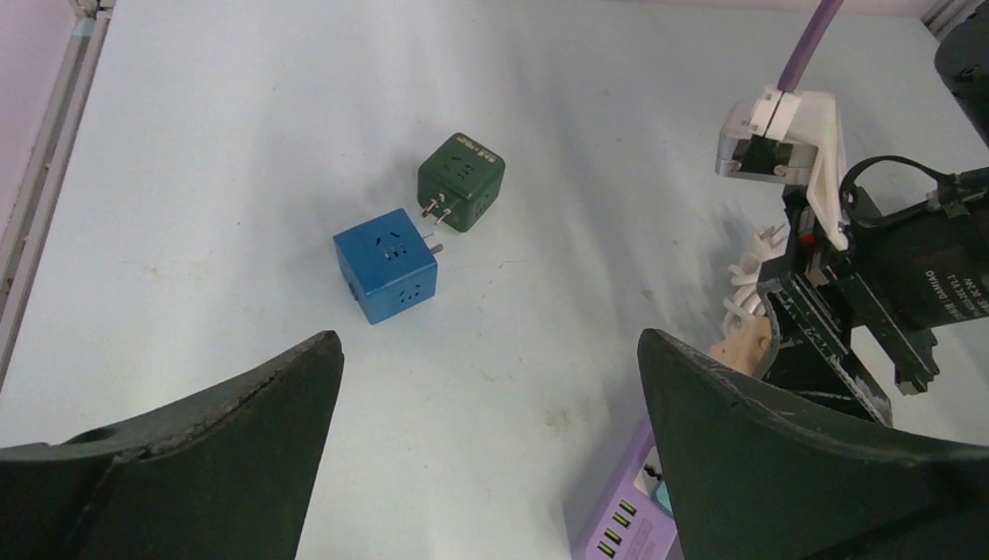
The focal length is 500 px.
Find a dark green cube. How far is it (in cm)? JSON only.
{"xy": [462, 181], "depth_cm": 41.7}
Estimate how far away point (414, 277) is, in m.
0.374
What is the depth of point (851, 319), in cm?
23.4
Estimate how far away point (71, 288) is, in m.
0.383
